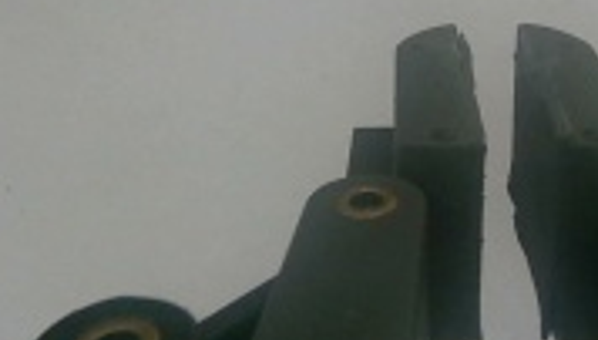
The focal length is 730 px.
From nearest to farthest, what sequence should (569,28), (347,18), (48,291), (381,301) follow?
(381,301)
(48,291)
(569,28)
(347,18)

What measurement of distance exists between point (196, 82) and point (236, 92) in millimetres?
15

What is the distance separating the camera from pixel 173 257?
0.621ft

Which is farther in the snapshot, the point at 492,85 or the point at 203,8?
the point at 203,8

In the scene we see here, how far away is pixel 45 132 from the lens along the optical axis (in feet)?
0.754

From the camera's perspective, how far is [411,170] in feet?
0.263

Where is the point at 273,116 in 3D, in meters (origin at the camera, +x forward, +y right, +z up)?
(0.216, -0.006, 0.016)

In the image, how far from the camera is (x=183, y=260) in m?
0.188

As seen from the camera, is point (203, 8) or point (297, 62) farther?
point (203, 8)

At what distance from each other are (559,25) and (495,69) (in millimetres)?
29

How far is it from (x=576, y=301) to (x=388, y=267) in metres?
0.026

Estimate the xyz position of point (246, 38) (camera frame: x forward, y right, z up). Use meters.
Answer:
(0.243, -0.016, 0.043)

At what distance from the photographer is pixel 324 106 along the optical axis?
215 mm

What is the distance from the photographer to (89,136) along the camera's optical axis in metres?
0.225

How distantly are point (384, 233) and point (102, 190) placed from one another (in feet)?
0.501

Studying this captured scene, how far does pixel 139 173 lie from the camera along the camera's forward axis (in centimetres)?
21.1

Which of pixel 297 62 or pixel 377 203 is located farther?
pixel 297 62

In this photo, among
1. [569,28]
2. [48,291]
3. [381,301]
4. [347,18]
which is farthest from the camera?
[347,18]

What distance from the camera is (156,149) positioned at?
216 mm

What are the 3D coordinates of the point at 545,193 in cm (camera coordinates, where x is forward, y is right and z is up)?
(7.6, 2.7, -0.3)

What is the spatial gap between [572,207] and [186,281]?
12.5 cm

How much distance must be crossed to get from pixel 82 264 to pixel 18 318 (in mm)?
17

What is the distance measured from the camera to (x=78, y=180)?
21.4cm
